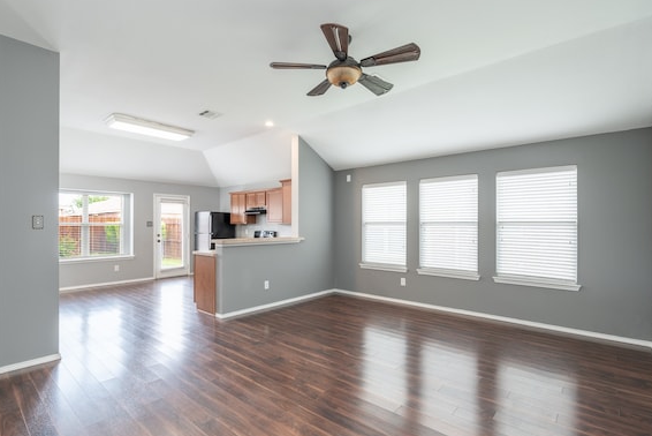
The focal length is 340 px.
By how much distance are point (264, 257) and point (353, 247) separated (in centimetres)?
180

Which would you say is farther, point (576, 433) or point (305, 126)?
point (305, 126)

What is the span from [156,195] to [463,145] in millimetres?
6684

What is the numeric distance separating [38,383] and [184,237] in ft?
19.8

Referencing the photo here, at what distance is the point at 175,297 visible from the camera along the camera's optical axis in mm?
5929

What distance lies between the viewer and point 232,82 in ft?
12.2

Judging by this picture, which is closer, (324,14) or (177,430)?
(177,430)

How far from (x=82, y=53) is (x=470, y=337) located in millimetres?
4980

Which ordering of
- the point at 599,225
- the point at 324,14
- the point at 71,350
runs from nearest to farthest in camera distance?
the point at 324,14 → the point at 71,350 → the point at 599,225

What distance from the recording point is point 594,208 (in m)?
4.03

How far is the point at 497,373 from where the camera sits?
305 centimetres

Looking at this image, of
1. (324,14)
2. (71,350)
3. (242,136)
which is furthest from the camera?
(242,136)

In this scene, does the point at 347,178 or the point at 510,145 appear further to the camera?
the point at 347,178

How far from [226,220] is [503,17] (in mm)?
7171

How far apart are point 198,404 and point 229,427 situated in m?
0.40

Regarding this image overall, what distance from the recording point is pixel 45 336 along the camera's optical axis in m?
3.00

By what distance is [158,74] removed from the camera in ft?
11.5

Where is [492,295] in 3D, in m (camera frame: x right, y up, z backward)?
(2.25, -1.06, -4.70)

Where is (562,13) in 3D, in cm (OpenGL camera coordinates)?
(171, 148, -254)

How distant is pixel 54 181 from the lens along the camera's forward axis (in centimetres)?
307

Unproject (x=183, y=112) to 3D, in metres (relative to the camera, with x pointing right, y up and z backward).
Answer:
(-2.03, 1.50, -4.72)

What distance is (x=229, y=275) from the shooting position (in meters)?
4.68

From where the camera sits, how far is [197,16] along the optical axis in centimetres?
253
